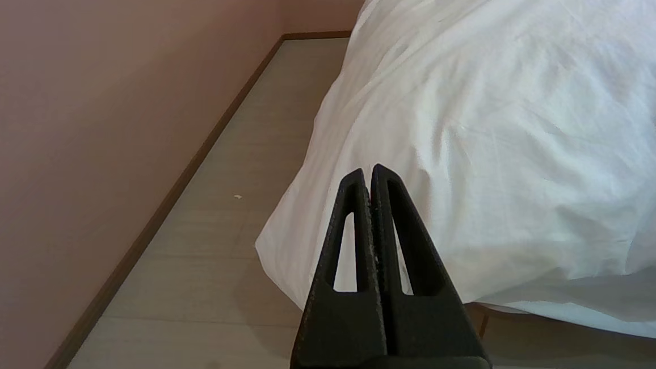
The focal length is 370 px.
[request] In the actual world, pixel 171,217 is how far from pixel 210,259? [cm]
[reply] The vector from pixel 171,217 to pixel 210,259 has a length of 24.8 centimetres.
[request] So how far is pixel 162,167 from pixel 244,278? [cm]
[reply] The real-world distance between pixel 162,167 and pixel 244,278 is approximately 47.5 centimetres.
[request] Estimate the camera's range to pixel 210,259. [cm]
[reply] The range from the camera to pixel 210,259 is 101.1 centimetres.
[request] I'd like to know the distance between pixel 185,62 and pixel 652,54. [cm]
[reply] In the real scene, pixel 185,62 and pixel 652,54 are separated by 129.6 centimetres, point to point.
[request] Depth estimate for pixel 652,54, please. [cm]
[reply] In camera coordinates, pixel 652,54 has a depth of 33.0 centimetres.
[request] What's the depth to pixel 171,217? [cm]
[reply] Pixel 171,217 appears at a camera distance of 116.3 centimetres.
